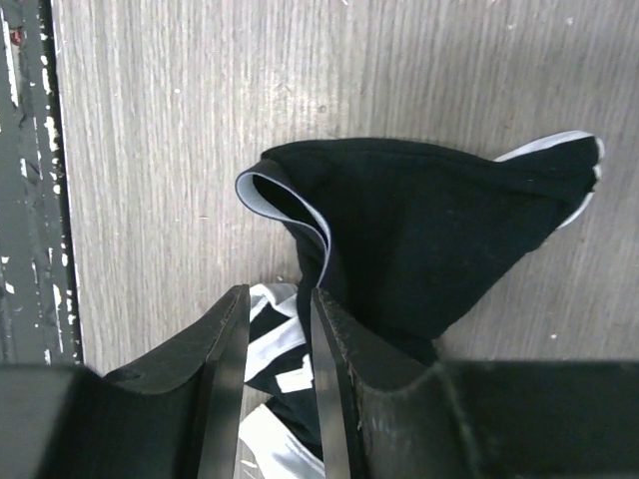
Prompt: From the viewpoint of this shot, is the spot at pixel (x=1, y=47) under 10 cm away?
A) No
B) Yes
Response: A)

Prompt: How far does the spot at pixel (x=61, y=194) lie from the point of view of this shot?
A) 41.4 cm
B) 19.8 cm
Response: B)

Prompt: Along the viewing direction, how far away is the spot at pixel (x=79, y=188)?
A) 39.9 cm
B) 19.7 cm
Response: B)

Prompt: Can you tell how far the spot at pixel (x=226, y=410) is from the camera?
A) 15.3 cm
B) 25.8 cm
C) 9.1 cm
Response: C)

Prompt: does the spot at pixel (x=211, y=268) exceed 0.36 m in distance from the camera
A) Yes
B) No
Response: B)

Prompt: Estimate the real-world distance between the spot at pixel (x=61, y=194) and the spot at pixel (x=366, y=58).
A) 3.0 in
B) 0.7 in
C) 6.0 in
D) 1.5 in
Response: C)

